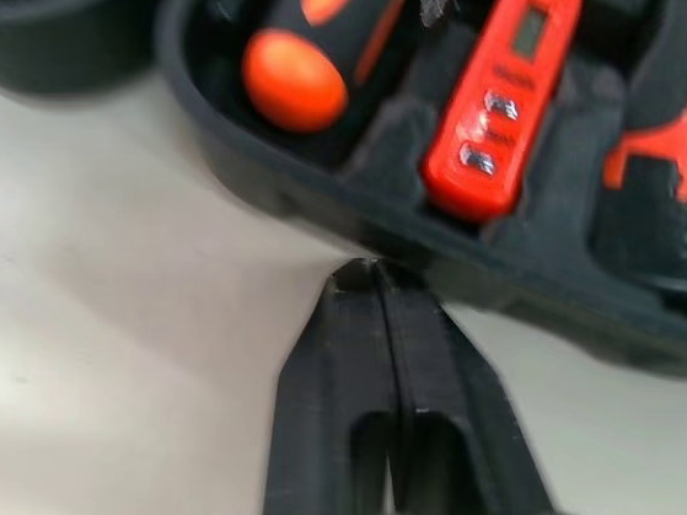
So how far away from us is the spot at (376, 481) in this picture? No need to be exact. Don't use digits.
six centimetres
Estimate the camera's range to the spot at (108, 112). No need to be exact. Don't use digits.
ten centimetres
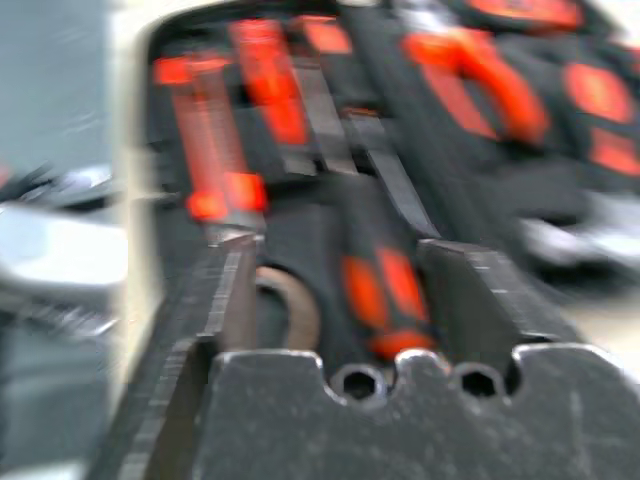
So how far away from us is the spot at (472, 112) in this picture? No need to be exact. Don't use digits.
twenty-two centimetres
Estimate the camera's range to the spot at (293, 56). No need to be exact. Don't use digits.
twenty-four centimetres
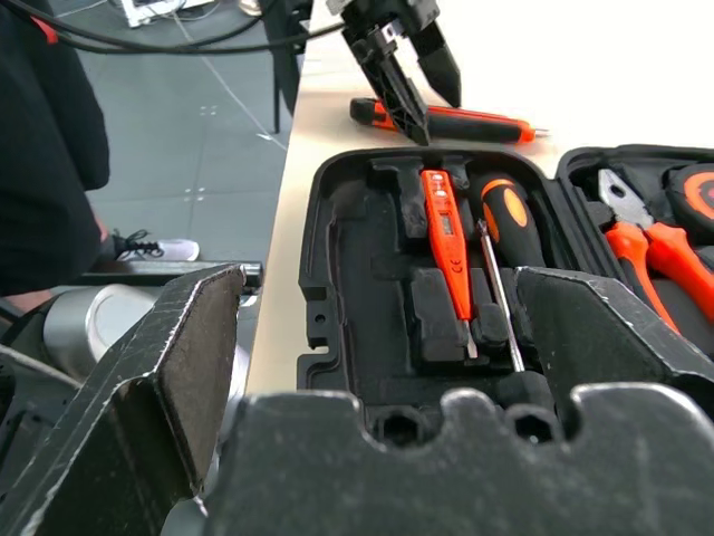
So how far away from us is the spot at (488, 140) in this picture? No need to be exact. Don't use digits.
thirty-two centimetres
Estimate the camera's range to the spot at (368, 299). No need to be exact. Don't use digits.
twenty-three centimetres
